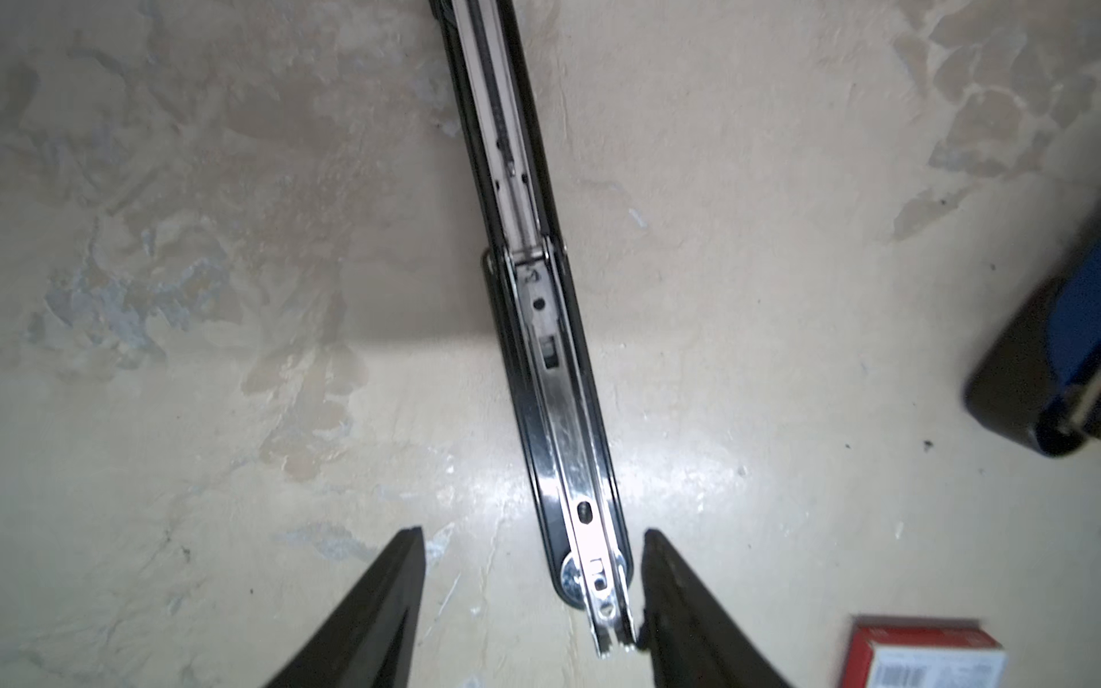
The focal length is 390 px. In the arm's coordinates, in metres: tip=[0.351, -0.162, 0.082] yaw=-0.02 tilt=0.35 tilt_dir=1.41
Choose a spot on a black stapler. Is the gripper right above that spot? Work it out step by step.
Black stapler: at (557, 382)
Going straight down, the gripper lands at: (516, 441)
Offset right in the picture ≈ 0.013 m
Offset up in the picture ≈ 0.030 m
Picture right, in the arm's axes = (cos(yaw), sin(yaw)) = (cos(-0.02), sin(-0.02)) = (1.000, -0.020)
Picture up, in the arm's axes = (-sin(yaw), cos(yaw)) = (0.020, 1.000)
Move = offset right * picture right + offset up * picture up = 0.013 * (1.000, -0.020) + 0.030 * (0.020, 1.000) = (0.014, 0.030) m
New position = tip + move = (0.351, -0.162) + (0.014, 0.030) = (0.365, -0.132) m
Length of the move = sqrt(0.014^2 + 0.030^2) = 0.033 m
Lined up (within 0.02 m)? 0.033 >= 0.02, so no
